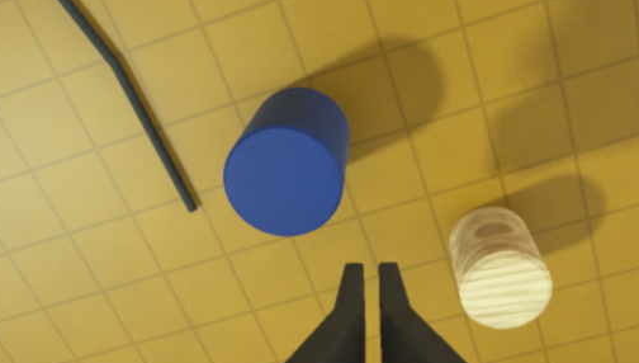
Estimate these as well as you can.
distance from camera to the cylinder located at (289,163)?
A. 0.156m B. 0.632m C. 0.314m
A
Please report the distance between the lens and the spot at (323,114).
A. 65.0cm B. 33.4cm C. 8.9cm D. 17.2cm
D
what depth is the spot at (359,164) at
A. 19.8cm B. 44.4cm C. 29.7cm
A
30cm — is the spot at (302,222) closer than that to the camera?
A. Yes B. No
A
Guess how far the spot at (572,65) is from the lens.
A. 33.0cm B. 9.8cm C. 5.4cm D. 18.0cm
D
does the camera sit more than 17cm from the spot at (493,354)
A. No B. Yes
B
